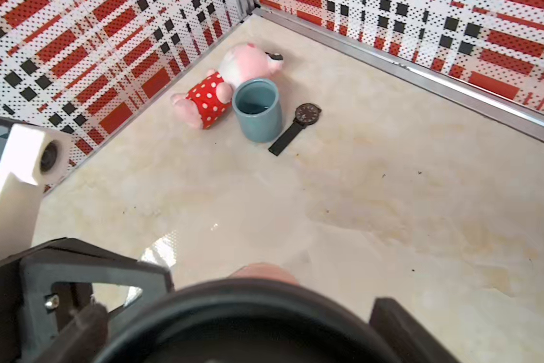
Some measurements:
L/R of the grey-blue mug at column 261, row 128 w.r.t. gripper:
Right
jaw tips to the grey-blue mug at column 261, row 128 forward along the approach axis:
16 in
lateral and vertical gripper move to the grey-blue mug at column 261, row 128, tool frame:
Right: 1 in, down: 5 in
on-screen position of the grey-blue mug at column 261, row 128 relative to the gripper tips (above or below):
Above
